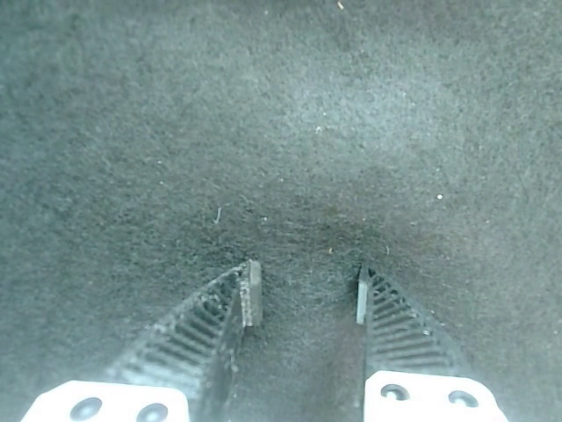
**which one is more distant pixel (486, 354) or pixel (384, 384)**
pixel (486, 354)

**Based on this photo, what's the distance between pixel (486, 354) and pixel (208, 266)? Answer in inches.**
4.4 inches

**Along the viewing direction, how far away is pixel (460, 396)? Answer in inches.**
3.1 inches

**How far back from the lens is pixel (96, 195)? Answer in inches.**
5.9 inches

